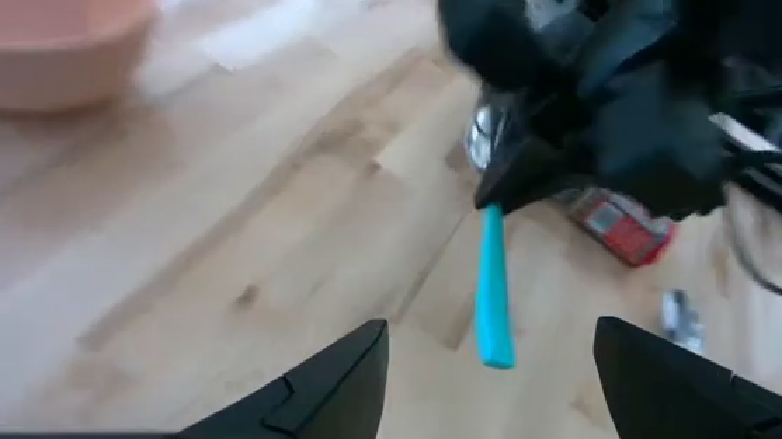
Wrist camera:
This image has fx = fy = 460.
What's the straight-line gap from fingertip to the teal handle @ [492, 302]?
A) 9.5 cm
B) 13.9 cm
B) 13.9 cm

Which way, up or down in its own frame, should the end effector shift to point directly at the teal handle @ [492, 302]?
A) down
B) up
A) down

